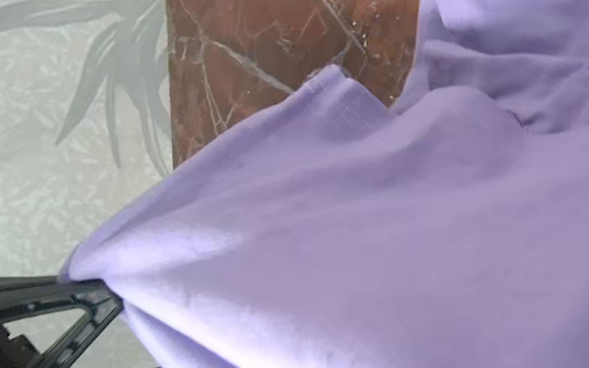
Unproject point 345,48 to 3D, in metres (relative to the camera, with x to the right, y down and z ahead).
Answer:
(0.043, -0.099, 0.398)

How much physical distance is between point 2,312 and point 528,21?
0.907 ft

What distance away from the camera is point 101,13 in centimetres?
75.1

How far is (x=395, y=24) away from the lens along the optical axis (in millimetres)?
348

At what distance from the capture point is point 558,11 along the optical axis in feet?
0.75

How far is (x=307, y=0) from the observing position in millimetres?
441

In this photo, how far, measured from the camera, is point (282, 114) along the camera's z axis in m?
0.28

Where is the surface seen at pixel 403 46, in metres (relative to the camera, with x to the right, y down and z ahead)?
(0.077, -0.090, 0.343)

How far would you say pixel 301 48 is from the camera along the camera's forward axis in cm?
45.0

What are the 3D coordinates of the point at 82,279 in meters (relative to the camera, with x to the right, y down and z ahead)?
(-0.092, 0.042, 0.260)

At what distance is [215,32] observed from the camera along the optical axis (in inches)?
23.39

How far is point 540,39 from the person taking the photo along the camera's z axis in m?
0.24

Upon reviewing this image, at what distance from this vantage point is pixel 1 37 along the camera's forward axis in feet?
2.32
